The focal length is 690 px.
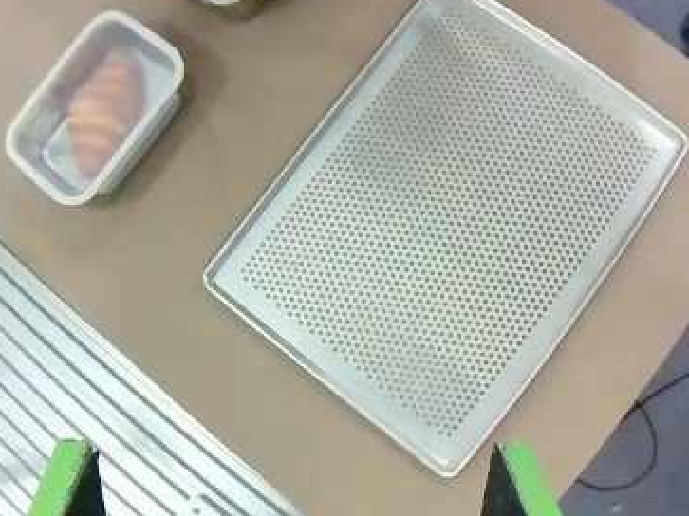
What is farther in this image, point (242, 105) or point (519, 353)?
point (242, 105)

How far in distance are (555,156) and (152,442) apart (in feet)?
1.854

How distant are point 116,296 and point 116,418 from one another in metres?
0.209

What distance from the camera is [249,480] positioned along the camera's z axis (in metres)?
0.775

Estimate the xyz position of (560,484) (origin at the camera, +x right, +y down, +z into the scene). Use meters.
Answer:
(0.207, 0.213, 0.607)

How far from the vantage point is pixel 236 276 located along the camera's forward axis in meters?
0.665

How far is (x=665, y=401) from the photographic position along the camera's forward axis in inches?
56.33

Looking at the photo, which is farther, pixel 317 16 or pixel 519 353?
pixel 317 16

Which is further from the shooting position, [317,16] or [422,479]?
[317,16]

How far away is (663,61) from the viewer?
0.647 m

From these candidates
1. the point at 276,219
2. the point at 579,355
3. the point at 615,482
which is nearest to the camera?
the point at 579,355

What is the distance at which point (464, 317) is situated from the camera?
63.6 cm

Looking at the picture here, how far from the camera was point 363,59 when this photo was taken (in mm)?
682

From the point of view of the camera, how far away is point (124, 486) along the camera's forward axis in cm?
79.3

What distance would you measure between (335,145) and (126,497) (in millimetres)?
500

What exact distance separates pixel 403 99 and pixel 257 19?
18.2cm

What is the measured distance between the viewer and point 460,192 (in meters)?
0.652

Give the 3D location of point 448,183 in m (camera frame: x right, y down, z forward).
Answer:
(0.101, -0.072, 0.654)

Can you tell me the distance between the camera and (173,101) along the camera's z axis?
0.661 metres

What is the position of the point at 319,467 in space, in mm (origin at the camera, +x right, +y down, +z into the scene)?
(-22, 200, 635)

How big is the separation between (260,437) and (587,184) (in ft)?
1.308

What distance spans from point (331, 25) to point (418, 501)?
484 mm

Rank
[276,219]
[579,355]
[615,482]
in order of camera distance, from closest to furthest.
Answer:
[579,355], [276,219], [615,482]
